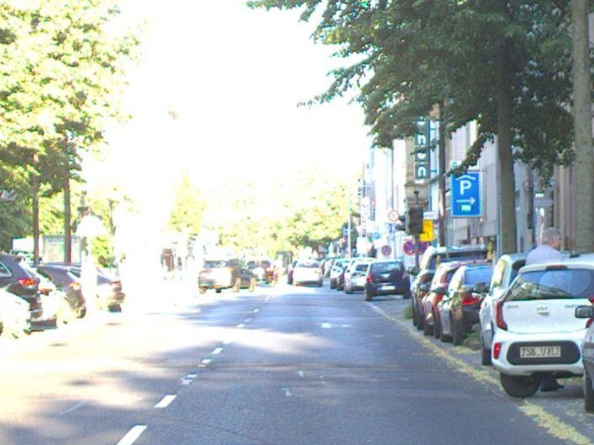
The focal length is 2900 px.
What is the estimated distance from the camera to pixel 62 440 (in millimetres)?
22665

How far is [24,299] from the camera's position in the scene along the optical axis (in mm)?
58226

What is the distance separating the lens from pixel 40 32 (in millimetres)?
58556

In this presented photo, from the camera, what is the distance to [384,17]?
1928 inches

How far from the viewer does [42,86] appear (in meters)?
56.4
